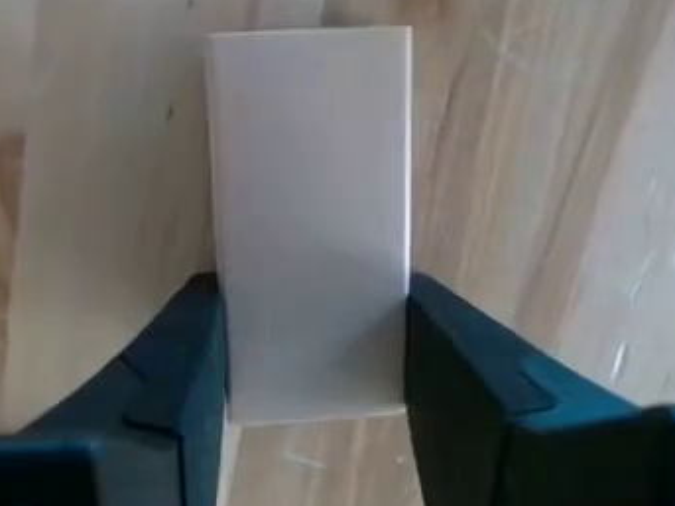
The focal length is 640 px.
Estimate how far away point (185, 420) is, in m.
0.063
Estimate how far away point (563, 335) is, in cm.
11.6
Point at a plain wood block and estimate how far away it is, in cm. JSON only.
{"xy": [307, 89], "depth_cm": 9.3}
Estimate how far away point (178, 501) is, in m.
0.060
